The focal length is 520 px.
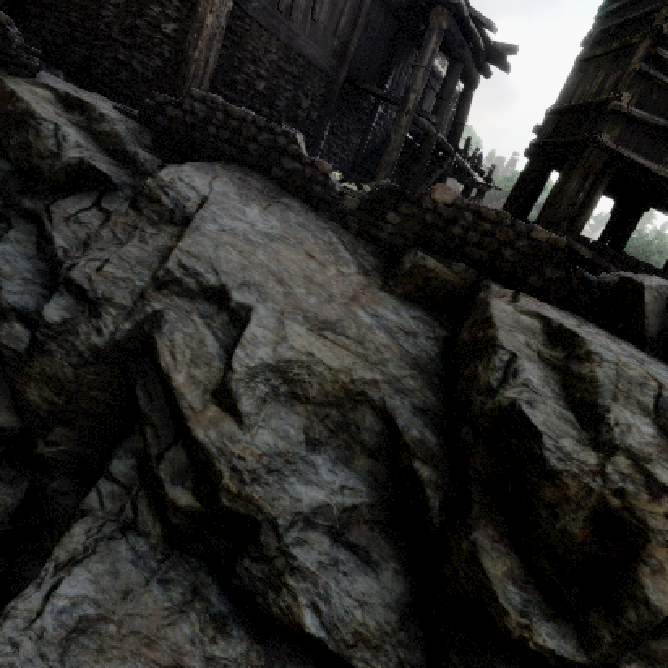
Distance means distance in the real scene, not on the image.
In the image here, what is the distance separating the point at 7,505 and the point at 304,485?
3408 millimetres

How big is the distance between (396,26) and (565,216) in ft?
26.9

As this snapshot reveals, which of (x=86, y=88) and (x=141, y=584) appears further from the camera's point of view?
(x=86, y=88)

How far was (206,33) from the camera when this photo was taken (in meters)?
9.54

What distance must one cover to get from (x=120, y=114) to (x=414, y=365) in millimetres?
5841

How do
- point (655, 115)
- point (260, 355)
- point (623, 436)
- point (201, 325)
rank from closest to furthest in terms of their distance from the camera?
point (623, 436), point (260, 355), point (201, 325), point (655, 115)

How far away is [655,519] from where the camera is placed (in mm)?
3498

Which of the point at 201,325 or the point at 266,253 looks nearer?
the point at 201,325

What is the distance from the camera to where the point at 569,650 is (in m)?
3.54

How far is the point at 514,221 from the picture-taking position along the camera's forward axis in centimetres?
645

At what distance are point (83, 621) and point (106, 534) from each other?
0.83m

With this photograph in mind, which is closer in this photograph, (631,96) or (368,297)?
(368,297)

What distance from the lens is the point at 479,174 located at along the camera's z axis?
21.6 metres

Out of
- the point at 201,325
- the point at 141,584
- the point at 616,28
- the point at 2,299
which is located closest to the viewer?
the point at 141,584

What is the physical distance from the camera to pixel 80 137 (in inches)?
286

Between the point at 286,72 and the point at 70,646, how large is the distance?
458 inches

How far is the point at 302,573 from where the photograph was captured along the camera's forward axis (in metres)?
4.40

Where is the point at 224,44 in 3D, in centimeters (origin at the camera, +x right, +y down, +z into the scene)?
(-204, -544, 1030)

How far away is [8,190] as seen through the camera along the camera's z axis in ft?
23.6

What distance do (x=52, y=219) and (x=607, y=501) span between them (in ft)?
22.3

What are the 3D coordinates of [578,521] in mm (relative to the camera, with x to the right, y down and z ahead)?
(1784, 1370, 3616)

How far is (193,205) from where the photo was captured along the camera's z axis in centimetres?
664

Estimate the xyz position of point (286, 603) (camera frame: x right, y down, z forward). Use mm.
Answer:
(-399, 2319, 4335)
